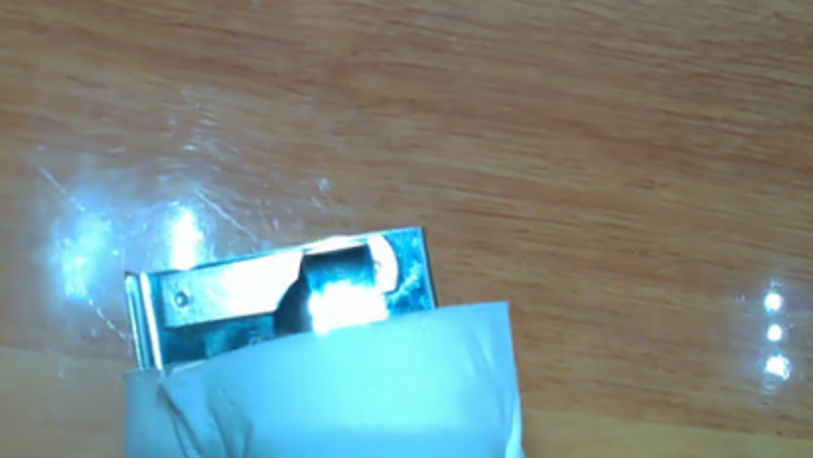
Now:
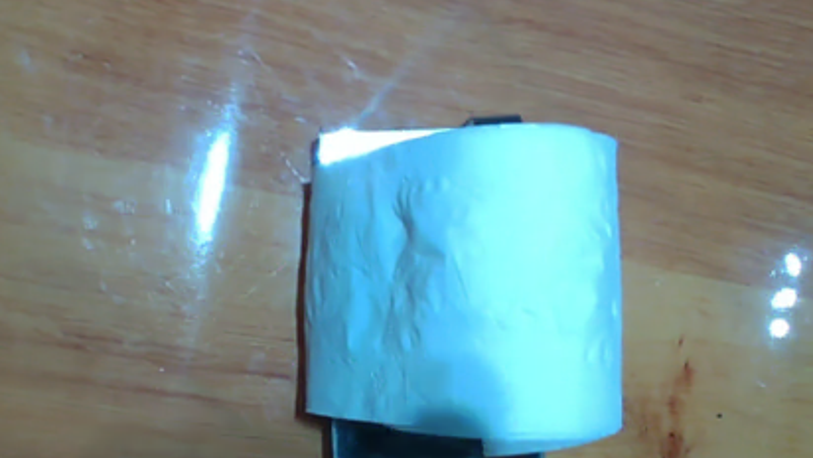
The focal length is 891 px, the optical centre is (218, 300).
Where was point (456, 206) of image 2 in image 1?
[284, 404]
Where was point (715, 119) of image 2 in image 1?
[674, 210]
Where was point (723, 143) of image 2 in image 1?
[688, 240]
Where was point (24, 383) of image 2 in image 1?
out of view
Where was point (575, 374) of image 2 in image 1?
out of view
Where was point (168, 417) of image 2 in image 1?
out of view
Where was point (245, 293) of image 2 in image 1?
out of view
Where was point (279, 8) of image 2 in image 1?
[73, 107]
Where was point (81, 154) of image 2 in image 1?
out of view
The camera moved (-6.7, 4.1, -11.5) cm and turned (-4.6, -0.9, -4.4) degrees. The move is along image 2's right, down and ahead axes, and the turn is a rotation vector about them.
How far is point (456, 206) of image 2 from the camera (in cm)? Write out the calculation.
Match in image 1: (284, 404)
Lens distortion: small
Corrected for the turn = (284, 404) rotated by (4.6, 0.9, 4.4) degrees = (292, 337)
Parallax in x = 292 − 456 = -164 px
Pixels from centre = 292 − 218 = 74 px
Depth = (focal length × move right − pixels from centre × move ahead) / parallax = (891 × (-6.7) − 74 × (-11.5)) / (-164) = (-5969.7 − (-851)) / (-164) = -5118.7 / (-164) = 31.2 cm
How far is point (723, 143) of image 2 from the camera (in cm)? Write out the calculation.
Match in image 1: (688, 240)
Lens distortion: small
Corrected for the turn = (688, 240) rotated by (4.6, 0.9, 4.4) degrees = (716, 204)
Parallax in y = 204 − 143 = 61 px
Pixels from centre = 204 − 300 = -96 px
Depth = (focal length × move down − pixels from centre × move ahead) / parallax = (891 × 4.1 − (-96) × (-11.5)) / 61 = (3653.1 − 1104) / 61 = 2549.1 / 61 = 41.8 cm
